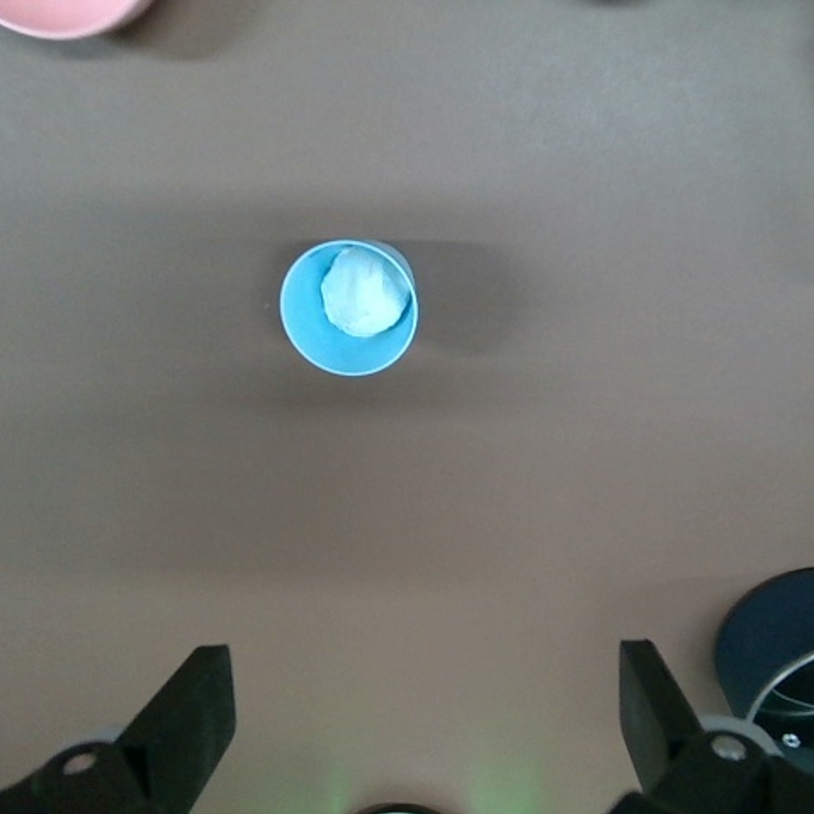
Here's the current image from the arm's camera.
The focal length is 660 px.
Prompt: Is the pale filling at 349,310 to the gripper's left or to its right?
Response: left

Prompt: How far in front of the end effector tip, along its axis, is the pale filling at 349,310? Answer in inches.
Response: roughly 11 inches

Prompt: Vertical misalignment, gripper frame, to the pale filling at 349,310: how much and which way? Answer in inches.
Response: up by 4 inches

